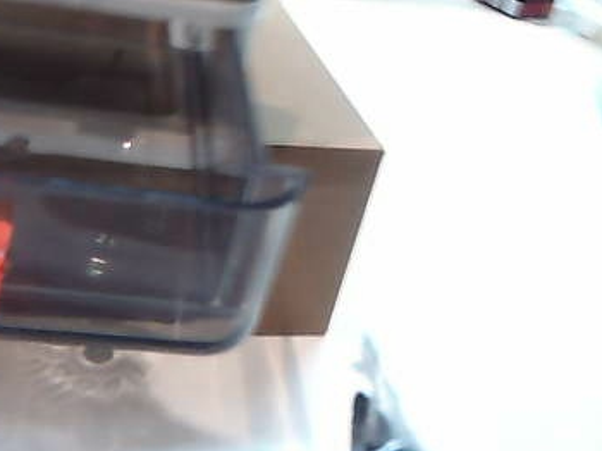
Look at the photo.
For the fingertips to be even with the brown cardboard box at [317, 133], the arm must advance 18.6 cm.
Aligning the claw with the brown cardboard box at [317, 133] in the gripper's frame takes 4.7 cm to the right and 6.9 cm down.
